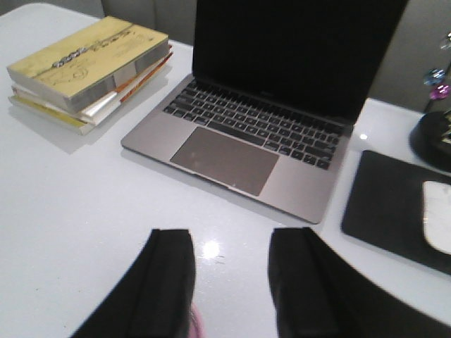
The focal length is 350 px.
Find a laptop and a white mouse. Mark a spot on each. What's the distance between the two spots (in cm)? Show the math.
Laptop: pixel (261, 120), depth ~ 55.8 cm
White mouse: pixel (435, 191), depth ~ 45.5 cm
Offset in the image plane ~ 24.0 cm
Depth offset = 55.8 - 45.5 = 10.3 cm
Distance = sqrt(offset in the image plane**2 + depth offset**2) = sqrt(24.0**2 + 10.3**2) = 26.1 cm
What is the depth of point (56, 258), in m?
0.393
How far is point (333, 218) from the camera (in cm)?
44.8
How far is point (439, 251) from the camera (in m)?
0.421
